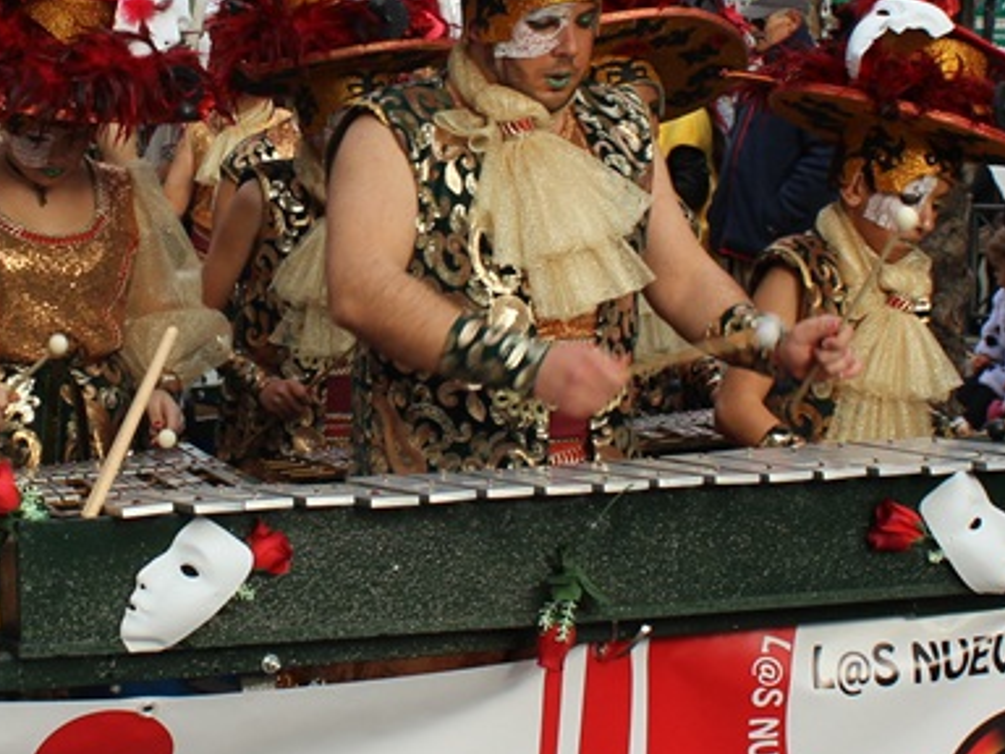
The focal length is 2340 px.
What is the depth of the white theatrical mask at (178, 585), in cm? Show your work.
Endpoints: (237, 536), (126, 650)
Real size ≈ 22.6 cm
Size in the image = √((237 - 126)² + (650 - 536)²) = 159 px
Depth = focal length · real size / size in the image = 2340 · 22.6 / 159 = 332.6 cm
